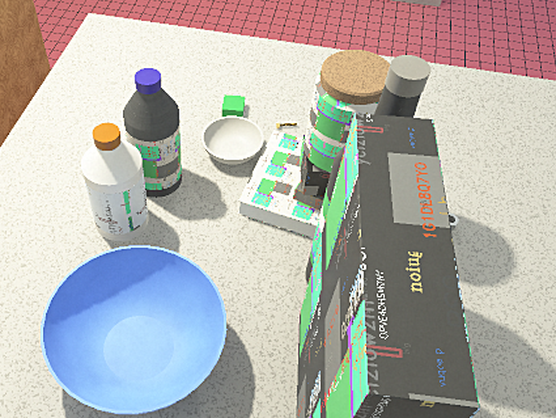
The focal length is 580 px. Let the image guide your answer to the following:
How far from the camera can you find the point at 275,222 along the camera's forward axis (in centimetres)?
73.7

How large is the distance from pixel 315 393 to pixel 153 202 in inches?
14.45

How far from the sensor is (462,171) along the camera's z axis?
833 millimetres

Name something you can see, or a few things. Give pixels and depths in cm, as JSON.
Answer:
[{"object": "bottle", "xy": [155, 133], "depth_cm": 66.3}, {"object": "bowl", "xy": [232, 139], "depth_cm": 82.6}]

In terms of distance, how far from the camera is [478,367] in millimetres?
652

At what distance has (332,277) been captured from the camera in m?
0.451

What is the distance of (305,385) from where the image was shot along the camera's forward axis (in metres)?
0.545

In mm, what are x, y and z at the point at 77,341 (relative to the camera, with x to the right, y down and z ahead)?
(-213, 141, 595)

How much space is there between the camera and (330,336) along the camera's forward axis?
0.434 meters

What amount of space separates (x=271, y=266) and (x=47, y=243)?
0.277 metres

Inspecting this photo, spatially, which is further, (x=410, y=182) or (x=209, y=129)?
(x=209, y=129)

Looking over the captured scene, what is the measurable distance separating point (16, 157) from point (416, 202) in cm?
59.6

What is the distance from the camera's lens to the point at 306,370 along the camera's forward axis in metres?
0.548

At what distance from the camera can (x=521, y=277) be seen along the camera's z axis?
2.401ft

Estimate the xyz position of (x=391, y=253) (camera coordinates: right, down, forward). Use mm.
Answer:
(65, 26, 358)

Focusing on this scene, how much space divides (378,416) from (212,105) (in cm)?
63.0
